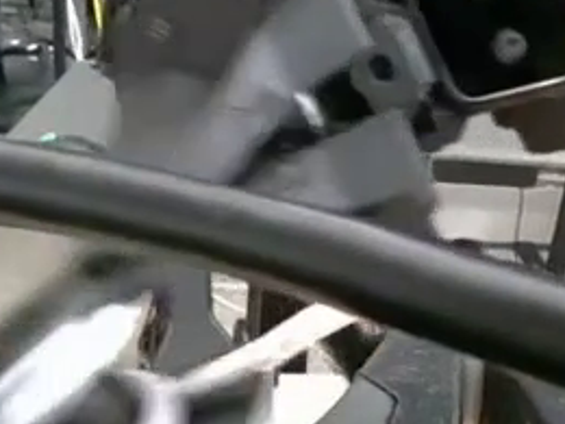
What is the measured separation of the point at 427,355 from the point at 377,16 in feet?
0.341

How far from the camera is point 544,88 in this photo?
162 millimetres

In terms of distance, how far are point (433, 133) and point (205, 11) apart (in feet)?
0.220

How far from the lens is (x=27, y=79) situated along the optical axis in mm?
3399

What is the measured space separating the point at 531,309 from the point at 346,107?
0.381 ft

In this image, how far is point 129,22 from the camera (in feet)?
0.514

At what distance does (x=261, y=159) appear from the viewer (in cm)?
14.6

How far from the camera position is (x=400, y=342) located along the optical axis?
8.2 centimetres

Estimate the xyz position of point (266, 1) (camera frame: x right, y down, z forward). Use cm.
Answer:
(-0.3, -4.3, 14.3)

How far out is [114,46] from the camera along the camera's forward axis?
0.158 meters

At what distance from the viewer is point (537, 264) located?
261.3 cm

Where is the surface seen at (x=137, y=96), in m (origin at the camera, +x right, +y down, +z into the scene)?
(-0.028, -0.023, 0.148)

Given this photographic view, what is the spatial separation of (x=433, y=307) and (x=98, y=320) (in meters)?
0.101

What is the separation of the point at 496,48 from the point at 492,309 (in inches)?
5.13

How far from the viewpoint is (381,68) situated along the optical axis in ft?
0.532

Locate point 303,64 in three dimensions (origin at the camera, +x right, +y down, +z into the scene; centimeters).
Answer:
(0.5, -3.1, 14.6)

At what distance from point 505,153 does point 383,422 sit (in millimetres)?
916

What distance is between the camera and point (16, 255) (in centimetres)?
255.1
